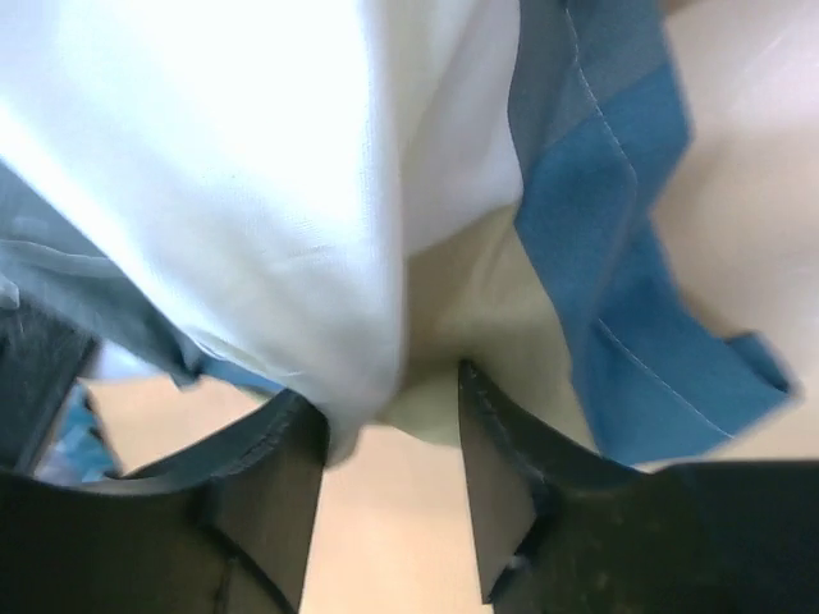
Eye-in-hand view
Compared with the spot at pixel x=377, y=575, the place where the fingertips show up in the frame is higher.
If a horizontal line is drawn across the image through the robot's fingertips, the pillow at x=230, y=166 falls above it.
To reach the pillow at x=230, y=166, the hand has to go left.
